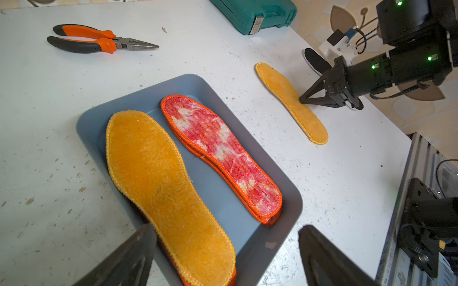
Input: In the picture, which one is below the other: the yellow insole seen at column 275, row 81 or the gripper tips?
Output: the gripper tips
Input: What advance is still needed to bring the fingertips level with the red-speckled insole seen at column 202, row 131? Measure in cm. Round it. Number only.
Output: 17
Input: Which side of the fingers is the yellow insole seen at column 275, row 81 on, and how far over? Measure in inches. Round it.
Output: 5 right
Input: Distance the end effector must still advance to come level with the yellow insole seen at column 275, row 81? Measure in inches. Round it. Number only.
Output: 14
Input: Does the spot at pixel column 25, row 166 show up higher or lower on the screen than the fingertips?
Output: higher
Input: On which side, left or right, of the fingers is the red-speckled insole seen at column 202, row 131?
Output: left
